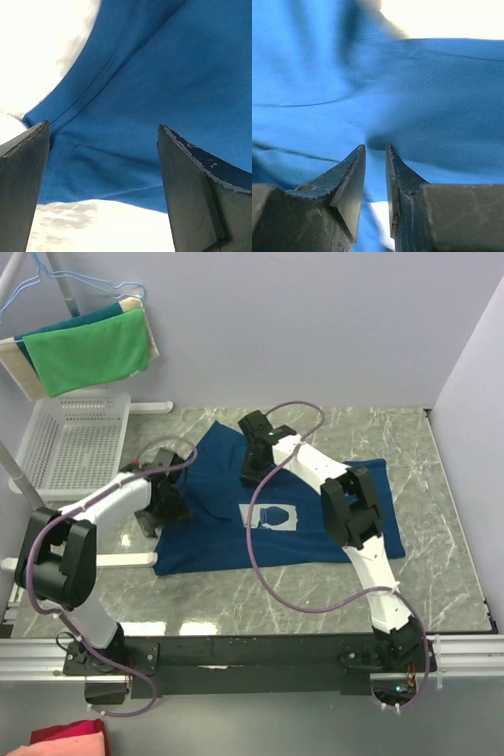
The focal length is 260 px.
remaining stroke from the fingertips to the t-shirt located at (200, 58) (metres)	0.039
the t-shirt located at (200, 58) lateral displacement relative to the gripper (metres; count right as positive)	0.059
